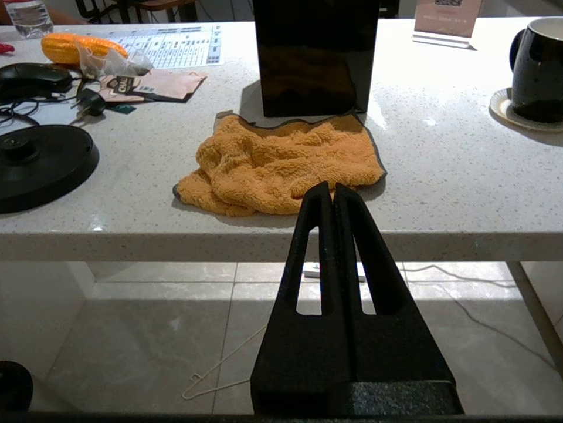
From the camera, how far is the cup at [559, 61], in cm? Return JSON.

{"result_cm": 39.2}

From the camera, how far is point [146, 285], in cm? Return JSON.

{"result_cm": 154.6}

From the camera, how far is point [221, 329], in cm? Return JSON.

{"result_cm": 137.0}

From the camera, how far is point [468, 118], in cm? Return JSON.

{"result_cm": 46.4}

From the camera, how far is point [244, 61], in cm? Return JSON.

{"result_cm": 63.7}

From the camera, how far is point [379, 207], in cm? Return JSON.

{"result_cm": 35.1}

